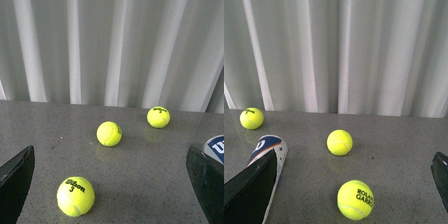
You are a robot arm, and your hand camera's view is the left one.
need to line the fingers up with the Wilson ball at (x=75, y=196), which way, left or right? left
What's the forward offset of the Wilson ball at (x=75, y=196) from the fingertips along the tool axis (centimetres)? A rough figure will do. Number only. 12
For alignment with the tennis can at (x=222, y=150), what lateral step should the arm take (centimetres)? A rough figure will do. right: 25
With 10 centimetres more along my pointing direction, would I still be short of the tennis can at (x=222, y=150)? yes
